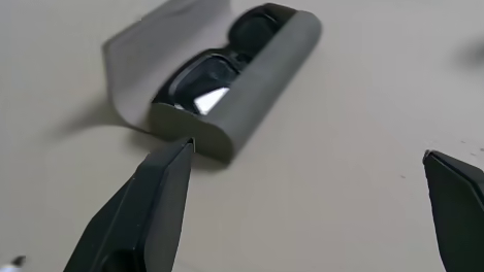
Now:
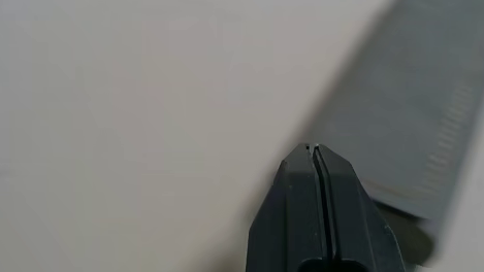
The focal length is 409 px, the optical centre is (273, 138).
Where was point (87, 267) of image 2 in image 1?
[15, 178]
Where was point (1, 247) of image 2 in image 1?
out of view
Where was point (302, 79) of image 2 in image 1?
hidden
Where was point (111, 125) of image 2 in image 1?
[37, 94]
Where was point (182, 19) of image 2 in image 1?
[97, 28]
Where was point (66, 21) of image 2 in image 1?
out of view
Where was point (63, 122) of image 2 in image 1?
out of view
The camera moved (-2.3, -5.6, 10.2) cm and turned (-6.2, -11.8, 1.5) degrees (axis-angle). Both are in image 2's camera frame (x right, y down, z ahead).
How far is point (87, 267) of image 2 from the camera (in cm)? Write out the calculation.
Same point in image 1: (15, 178)
Lens distortion: small
Without the rotation = (15, 178) rotated by (6.2, 11.8, -1.5) degrees = (122, 137)
Disparity in y = 137 - 267 = -130 px
Pixels from centre = 137 - 138 = -1 px
Depth = (focal length * move down - pixels from centre * move ahead) / disparity = (409 * (-5.6) - (-1) * 10.2) / (-130) = (-2290.4 - (-10.2)) / (-130) = -2280.2 / (-130) = 17.5 cm
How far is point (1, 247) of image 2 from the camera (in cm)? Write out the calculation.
Same point in image 1: out of view, so can't triangulate
Estimated depth ~ 18.3 cm
